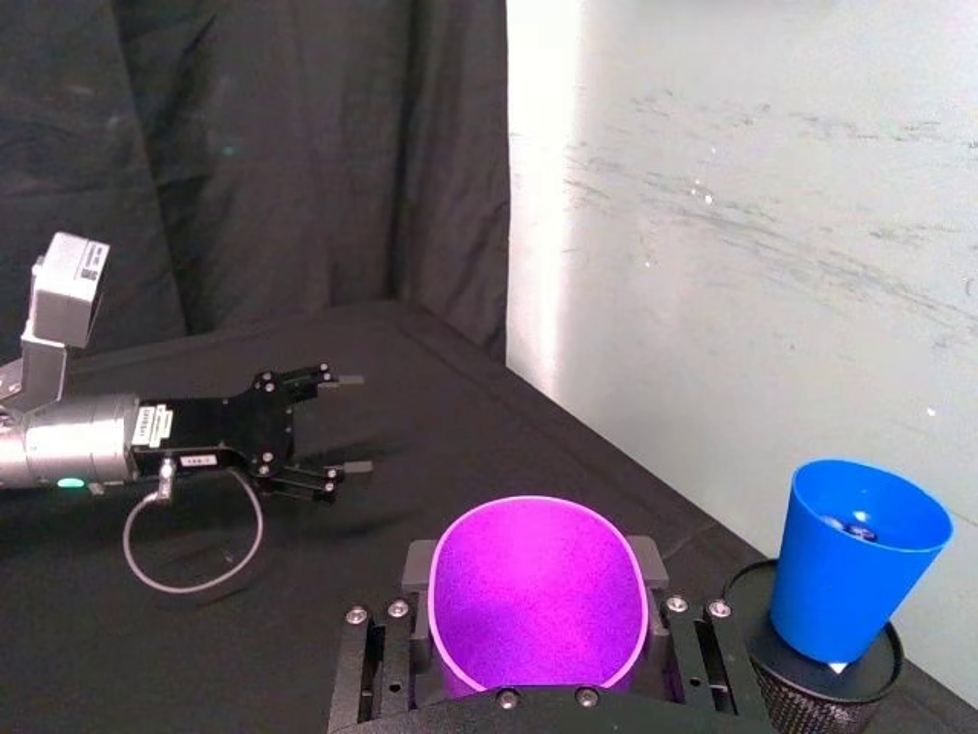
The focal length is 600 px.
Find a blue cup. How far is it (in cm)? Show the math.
Position in the image: (844, 497)
Endpoints: (777, 632), (895, 475)
Size in pixels = sqrt((895 - 777)^2 + (632 - 475)^2) = 196 px
Physical size ≈ 9.5 cm
Depth = focal length * physical size / size in pixels = 600 * 9.5 / 196 = 29.1 cm
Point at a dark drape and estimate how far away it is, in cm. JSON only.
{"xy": [277, 159], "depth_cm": 76.0}
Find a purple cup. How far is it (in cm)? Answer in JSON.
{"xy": [538, 603], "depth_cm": 16.8}
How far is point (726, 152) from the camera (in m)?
0.726
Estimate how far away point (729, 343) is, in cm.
78.8
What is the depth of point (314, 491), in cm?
39.6
